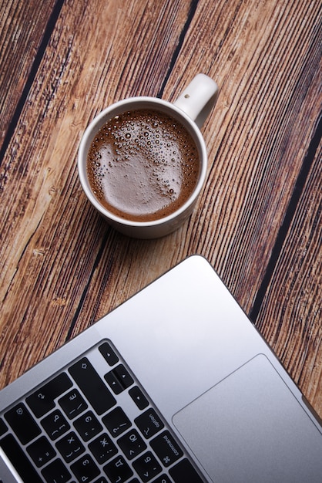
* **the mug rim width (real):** 85 mm
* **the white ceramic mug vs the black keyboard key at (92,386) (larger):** the white ceramic mug
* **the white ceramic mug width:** 83 mm
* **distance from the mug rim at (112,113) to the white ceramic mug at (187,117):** 51 mm
